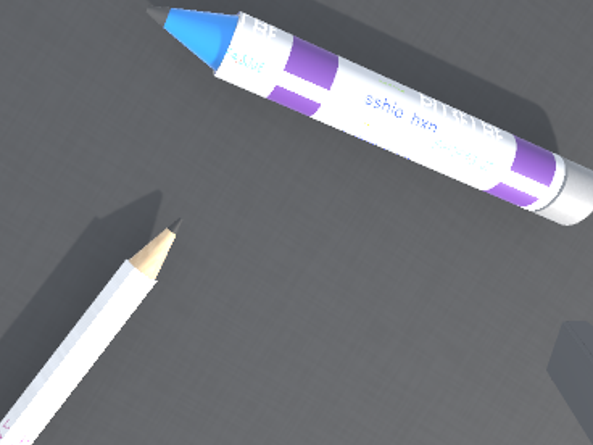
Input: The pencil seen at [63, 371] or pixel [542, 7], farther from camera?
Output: pixel [542, 7]
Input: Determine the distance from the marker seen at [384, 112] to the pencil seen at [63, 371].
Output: approx. 99 millimetres
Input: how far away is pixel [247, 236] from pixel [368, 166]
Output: approx. 37 millimetres
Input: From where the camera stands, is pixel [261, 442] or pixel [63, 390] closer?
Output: pixel [63, 390]
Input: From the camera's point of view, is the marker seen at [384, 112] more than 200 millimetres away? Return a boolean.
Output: false
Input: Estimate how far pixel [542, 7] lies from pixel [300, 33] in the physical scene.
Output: approx. 68 millimetres
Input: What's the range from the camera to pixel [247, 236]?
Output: approx. 165 millimetres
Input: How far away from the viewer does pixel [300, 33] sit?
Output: approx. 162 millimetres
